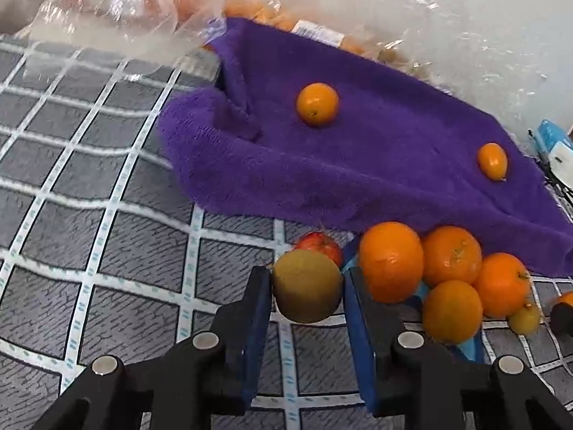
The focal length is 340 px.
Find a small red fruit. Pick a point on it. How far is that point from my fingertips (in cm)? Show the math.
Where the fingertips would meet: pixel (304, 278), depth ~ 13.1 cm
Small red fruit: pixel (316, 240), depth ~ 15.4 cm
Ahead = object depth - fingertip depth = 15.4 - 13.1 = 2.3 cm
Right of the fingertips ~ 0.5 cm
Down from the fingertips ~ -1.2 cm
Distance = sqrt(ahead**2 + right**2 + down**2) = sqrt(2.3**2 + 0.5**2 + (-1.2)**2) = 2.6 cm
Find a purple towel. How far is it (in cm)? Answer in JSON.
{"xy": [400, 145], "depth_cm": 27.9}
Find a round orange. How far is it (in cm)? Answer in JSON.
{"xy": [388, 254], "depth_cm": 14.6}
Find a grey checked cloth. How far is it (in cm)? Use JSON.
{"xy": [39, 240], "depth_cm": 11.3}
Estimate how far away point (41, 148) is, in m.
0.145
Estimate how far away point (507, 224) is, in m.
0.199
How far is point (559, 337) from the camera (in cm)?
18.6
